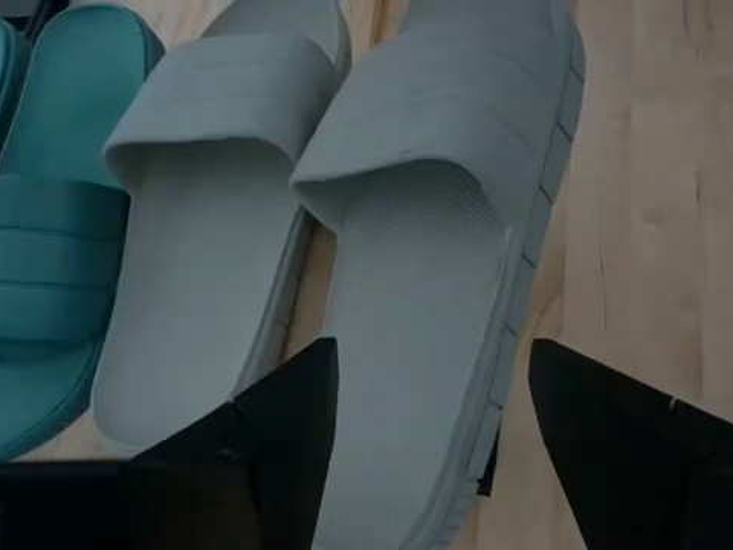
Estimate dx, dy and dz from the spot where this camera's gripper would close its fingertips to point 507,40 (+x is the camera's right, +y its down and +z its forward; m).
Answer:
(0.037, -0.107, 0.071)

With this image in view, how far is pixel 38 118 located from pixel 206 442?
312 millimetres

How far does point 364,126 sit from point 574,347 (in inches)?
9.94

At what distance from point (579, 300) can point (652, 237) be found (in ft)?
0.248

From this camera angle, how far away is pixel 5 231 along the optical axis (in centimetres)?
22.6

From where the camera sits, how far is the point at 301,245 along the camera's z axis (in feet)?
0.765

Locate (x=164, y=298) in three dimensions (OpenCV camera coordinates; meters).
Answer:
(-0.094, 0.011, 0.235)

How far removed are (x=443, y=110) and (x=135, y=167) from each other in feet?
0.523

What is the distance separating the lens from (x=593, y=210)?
15.11 inches

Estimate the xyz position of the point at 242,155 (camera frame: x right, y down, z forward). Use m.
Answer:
(-0.058, -0.056, 0.235)

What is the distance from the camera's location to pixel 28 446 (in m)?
0.234

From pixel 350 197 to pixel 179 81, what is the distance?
0.109m

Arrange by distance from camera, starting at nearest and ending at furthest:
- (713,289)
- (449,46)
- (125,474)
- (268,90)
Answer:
(125,474), (449,46), (268,90), (713,289)

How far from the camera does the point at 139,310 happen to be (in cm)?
23.6

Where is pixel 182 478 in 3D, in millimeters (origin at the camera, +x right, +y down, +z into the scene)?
(-16, 18, 43)

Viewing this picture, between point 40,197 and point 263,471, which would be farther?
point 40,197

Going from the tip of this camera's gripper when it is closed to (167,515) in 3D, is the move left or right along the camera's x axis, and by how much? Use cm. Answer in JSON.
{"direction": "left", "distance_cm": 3.2}

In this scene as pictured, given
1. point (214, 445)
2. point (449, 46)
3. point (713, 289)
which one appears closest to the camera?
point (214, 445)

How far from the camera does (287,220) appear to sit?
0.227m

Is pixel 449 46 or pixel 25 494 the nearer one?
pixel 25 494

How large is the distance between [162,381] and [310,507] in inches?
6.26

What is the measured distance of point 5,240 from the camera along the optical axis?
0.225 meters

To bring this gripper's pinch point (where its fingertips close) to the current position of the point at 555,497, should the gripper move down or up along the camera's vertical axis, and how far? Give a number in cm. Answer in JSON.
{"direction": "down", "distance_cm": 13.0}

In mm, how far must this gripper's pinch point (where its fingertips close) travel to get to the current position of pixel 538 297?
288

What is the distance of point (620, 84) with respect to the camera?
0.413 m

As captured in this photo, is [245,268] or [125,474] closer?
[125,474]

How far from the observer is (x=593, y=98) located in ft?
1.360
